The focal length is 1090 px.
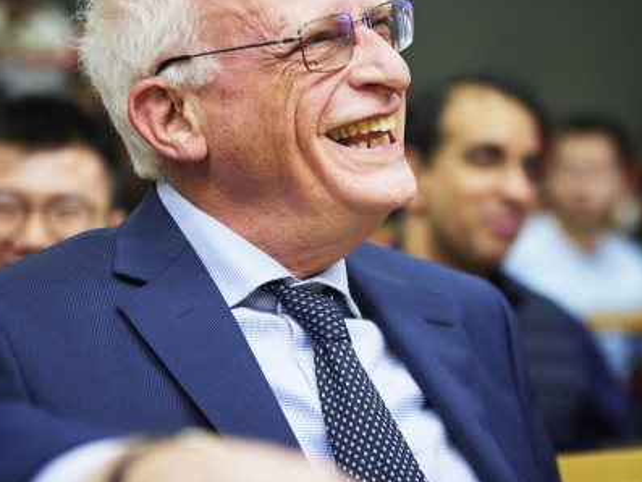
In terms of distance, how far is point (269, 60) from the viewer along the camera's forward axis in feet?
4.53

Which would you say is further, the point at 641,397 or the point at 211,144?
the point at 641,397

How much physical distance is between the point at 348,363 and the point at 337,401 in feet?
0.19

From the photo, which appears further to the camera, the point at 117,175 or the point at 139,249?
the point at 117,175

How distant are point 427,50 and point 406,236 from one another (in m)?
5.04

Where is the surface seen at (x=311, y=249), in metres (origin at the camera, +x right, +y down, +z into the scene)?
(-0.01, 0.01, 1.40)

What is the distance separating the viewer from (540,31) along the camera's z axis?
7.68 meters

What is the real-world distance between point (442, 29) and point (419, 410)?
6337mm

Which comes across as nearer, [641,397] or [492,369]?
[492,369]

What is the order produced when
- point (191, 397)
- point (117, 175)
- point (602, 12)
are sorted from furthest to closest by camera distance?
point (602, 12), point (117, 175), point (191, 397)

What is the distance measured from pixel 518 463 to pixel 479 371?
0.13 meters

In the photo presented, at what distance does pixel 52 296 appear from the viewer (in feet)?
4.15

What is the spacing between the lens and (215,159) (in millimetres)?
1413

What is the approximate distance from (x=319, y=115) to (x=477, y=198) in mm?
1171

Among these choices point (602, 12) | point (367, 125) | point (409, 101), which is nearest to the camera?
point (367, 125)

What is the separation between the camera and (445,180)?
2.55 meters

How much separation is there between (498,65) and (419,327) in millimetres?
6382

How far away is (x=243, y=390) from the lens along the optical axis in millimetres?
1205

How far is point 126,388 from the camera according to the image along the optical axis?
47.2 inches

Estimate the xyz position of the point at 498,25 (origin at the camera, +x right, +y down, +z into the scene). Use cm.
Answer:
(125, -151, 760)

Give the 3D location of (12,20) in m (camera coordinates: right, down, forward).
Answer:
(-1.86, -1.33, 6.55)

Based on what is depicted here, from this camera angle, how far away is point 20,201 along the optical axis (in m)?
1.99

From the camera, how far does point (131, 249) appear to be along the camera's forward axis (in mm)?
1368
